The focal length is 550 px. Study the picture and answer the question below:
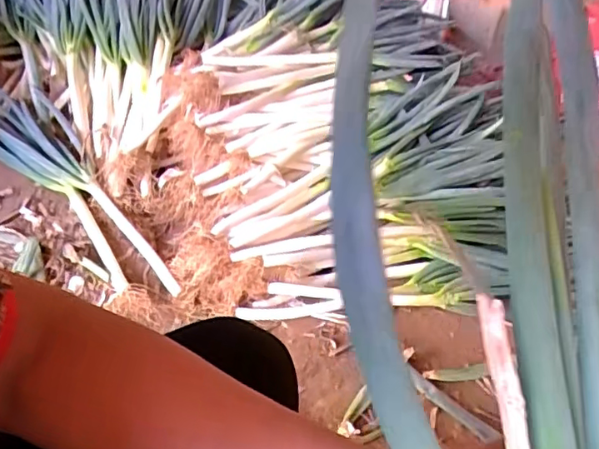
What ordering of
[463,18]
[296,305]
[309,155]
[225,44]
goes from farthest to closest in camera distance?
[463,18] > [225,44] > [309,155] > [296,305]

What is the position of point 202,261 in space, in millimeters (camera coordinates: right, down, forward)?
(-173, 66, 995)

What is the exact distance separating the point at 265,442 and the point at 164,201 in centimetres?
93.3

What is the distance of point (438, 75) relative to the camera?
1286mm

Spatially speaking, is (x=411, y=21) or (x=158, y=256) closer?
(x=158, y=256)

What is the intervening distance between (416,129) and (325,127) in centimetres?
19.9

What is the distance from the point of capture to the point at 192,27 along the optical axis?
4.930 feet

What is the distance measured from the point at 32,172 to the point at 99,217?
0.237 metres

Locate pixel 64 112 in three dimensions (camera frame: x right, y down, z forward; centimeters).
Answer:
(-55.6, -26.4, 133.8)

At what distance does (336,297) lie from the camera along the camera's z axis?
990mm

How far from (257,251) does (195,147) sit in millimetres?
296

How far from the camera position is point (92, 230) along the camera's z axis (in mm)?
1105

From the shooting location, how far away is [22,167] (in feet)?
4.092

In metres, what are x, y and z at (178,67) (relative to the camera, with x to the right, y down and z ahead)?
(-0.255, -0.334, 1.194)

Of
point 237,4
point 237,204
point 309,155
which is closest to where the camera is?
point 237,204

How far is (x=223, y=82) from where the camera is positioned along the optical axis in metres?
1.174

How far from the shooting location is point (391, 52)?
1335 mm

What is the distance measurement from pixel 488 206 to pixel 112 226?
0.747 metres

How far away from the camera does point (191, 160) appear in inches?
46.17

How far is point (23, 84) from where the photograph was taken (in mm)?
1438

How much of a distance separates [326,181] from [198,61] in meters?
0.366

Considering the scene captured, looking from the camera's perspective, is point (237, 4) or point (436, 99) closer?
point (436, 99)

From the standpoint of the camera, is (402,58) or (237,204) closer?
(237,204)
